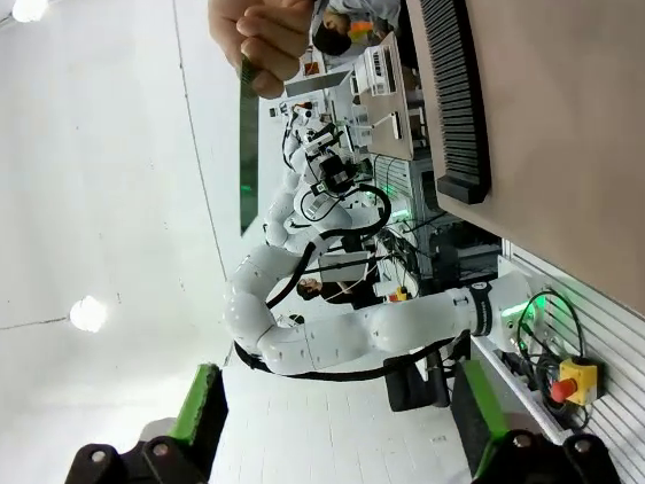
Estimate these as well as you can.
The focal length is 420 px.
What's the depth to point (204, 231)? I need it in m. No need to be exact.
5.1 metres.

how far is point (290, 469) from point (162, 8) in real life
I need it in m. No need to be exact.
5.1 metres.

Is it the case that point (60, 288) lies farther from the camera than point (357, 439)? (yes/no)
Yes.

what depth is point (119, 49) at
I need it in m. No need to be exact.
4.3 metres.

